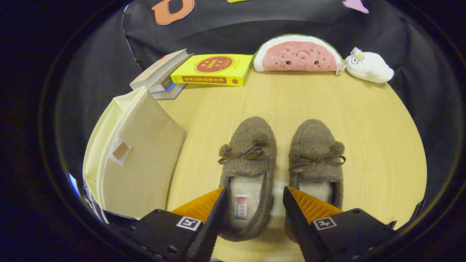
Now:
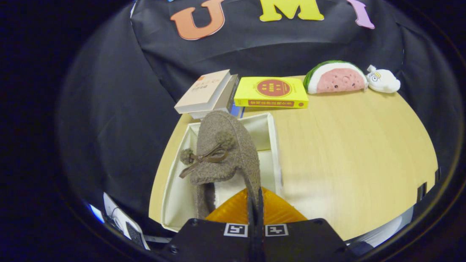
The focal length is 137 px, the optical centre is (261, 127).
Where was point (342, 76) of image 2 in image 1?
[298, 50]
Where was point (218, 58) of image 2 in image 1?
[186, 39]
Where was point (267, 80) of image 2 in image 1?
[215, 56]
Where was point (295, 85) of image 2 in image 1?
[240, 61]
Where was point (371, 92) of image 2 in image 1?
[348, 78]
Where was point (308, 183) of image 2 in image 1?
[189, 173]
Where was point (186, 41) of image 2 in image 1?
[160, 26]
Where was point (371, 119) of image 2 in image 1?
[332, 107]
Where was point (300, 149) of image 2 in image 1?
[200, 131]
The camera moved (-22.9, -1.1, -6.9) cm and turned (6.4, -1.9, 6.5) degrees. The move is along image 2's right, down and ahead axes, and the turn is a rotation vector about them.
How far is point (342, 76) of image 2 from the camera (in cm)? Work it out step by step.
Same point in image 1: (298, 50)
Lens distortion: too large to triangulate
Depth ≈ 44.4 cm
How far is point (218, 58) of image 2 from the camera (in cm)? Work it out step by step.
Same point in image 1: (186, 39)
Lens distortion: too large to triangulate
Depth ≈ 66.5 cm
